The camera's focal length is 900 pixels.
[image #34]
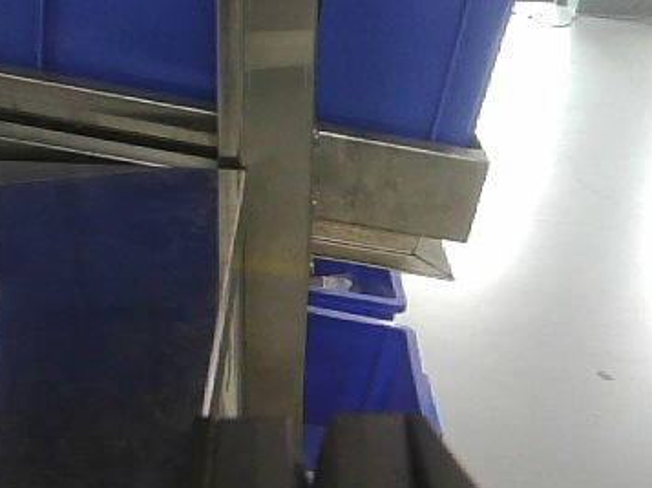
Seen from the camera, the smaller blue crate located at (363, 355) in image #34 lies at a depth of 122.7 centimetres.
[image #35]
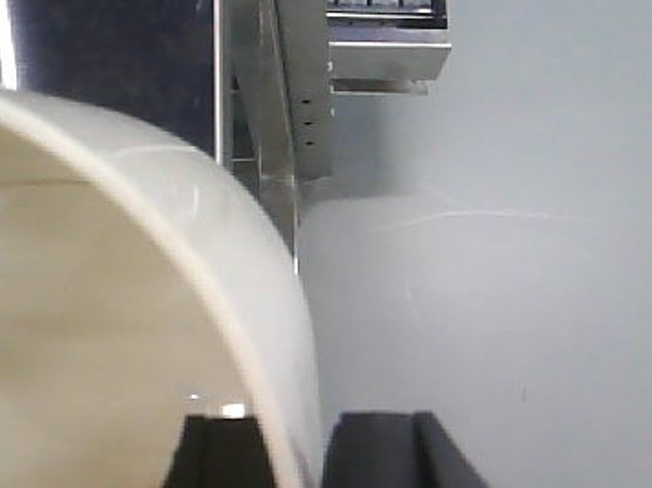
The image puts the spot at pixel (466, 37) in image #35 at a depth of 120.8 centimetres.
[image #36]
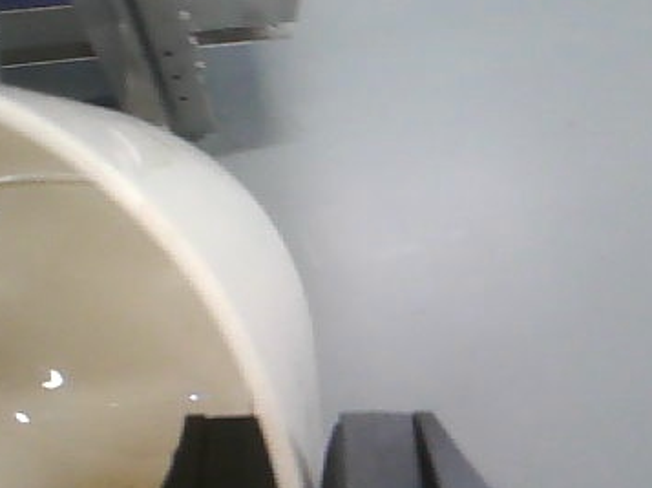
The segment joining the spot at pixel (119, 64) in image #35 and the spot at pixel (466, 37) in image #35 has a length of 94.3 centimetres.
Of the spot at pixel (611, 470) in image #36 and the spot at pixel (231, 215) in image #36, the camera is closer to the spot at pixel (231, 215) in image #36.
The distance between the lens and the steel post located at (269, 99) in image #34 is 61.1 centimetres.
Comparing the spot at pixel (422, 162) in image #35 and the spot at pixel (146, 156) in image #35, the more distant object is the spot at pixel (422, 162) in image #35.
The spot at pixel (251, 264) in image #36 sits 12.2 centimetres from the camera.
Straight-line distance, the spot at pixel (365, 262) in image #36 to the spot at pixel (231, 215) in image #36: 102.0 centimetres.
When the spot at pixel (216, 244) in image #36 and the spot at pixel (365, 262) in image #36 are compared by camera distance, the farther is the spot at pixel (365, 262) in image #36.
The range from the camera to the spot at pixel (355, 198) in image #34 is 67.8 centimetres.
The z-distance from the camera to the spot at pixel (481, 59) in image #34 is 67.8 centimetres.
